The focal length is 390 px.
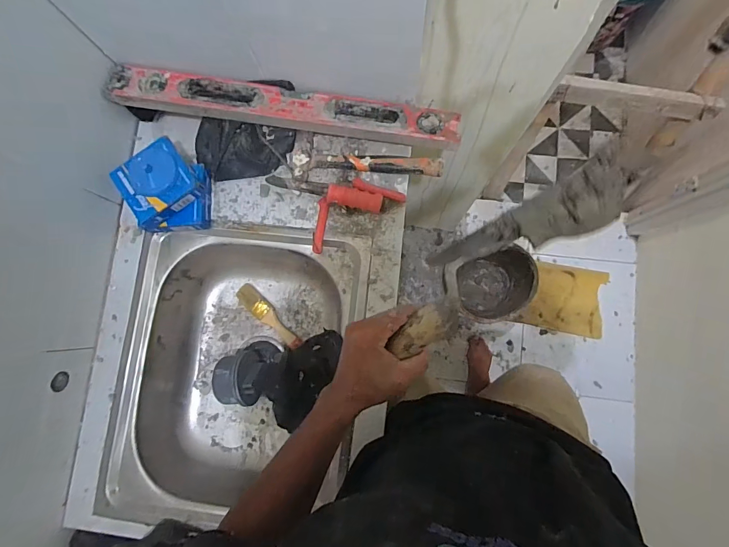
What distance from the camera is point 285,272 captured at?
78.0 centimetres

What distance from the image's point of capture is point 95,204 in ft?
2.456

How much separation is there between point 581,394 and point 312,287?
1.169 meters

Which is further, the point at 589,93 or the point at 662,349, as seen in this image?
the point at 662,349

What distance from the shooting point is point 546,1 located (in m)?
0.453

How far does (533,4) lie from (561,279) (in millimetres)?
1158

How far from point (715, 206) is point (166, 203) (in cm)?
138.9

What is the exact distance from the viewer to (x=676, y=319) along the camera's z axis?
122.4 cm

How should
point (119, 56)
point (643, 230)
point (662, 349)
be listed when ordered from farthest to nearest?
point (643, 230) → point (662, 349) → point (119, 56)

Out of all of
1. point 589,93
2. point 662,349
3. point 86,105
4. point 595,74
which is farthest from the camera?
point 595,74

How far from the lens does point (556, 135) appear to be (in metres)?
1.619

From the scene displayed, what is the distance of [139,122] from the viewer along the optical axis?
28.17 inches

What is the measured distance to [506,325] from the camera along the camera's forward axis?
4.730 feet

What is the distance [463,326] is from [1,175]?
1304 mm

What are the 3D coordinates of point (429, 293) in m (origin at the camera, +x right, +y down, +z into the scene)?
(0.249, 0.075, 1.481)

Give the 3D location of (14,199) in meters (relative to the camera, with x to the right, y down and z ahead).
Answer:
(-0.494, -0.104, 0.546)

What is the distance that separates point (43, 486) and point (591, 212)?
82.6 cm

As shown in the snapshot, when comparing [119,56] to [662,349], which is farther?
[662,349]

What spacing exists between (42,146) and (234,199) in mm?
292

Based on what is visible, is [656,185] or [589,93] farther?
[656,185]

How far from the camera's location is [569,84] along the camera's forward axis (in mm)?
1030

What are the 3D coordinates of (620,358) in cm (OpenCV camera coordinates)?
(92.7, 30.9, 140.4)

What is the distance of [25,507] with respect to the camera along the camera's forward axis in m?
0.587
